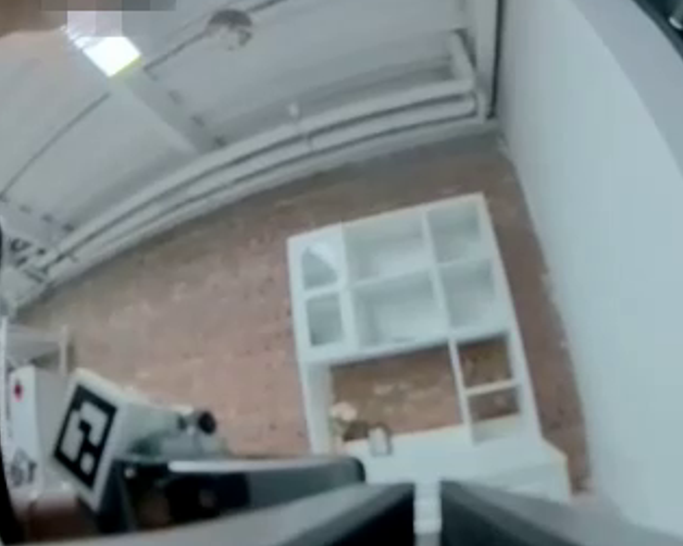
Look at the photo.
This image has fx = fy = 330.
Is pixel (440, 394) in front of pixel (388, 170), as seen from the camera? yep
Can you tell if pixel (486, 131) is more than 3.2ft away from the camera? yep
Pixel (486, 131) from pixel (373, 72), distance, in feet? 2.7ft
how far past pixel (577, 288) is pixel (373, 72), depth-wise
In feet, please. 2.6ft
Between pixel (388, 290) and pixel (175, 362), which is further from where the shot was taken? pixel (175, 362)
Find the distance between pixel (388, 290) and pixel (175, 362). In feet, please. 5.4ft
